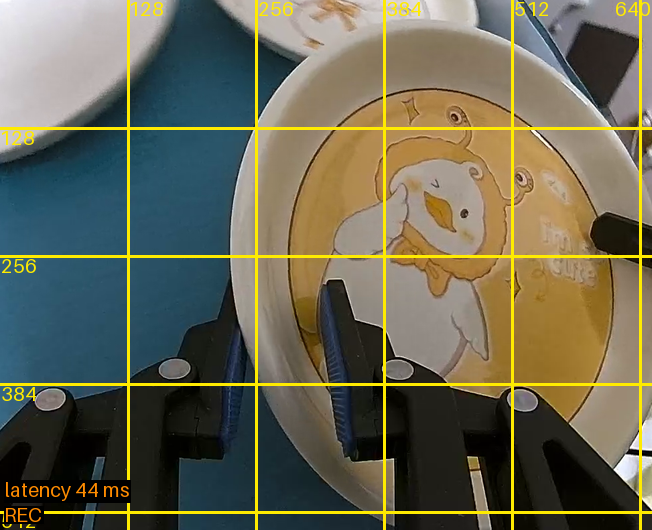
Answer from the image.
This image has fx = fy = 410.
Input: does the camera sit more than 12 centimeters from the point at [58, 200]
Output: Yes
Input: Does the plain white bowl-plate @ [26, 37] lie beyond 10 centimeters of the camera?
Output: Yes
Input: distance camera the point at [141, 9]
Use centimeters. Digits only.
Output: 19
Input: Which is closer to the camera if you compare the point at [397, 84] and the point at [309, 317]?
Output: point at [309, 317]
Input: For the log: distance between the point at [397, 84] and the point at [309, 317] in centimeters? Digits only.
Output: 10
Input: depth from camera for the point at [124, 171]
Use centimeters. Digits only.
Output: 20
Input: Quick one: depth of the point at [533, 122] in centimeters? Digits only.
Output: 18
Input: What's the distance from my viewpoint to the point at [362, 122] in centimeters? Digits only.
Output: 16
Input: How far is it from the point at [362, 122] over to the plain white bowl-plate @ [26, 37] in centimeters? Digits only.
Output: 21
